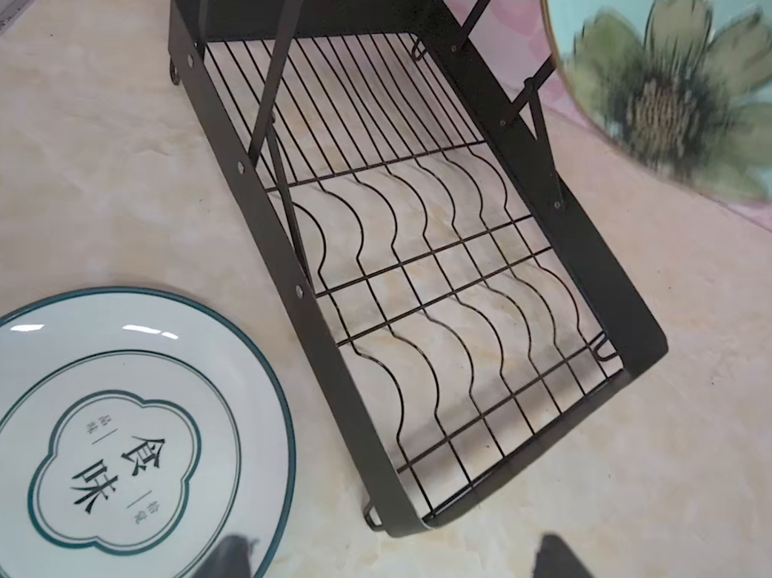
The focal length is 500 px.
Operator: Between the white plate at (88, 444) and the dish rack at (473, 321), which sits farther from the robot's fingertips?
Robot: the dish rack
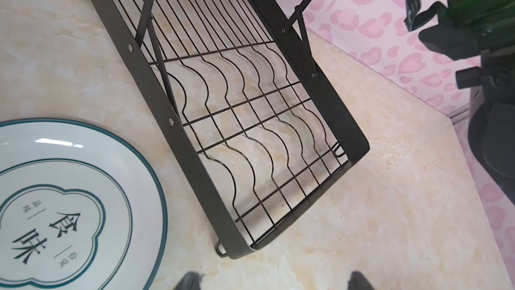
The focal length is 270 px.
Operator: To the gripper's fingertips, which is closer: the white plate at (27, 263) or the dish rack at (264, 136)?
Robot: the white plate
